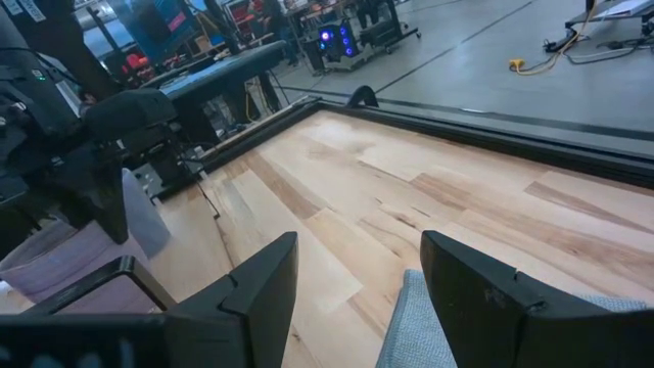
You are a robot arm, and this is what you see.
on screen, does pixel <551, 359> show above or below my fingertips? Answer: below
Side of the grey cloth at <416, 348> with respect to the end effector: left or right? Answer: right
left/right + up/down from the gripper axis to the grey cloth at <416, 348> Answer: right 1.9 in, then down 4.8 in
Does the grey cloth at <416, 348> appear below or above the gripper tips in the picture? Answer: below
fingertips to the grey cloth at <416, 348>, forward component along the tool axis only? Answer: 2.8 in
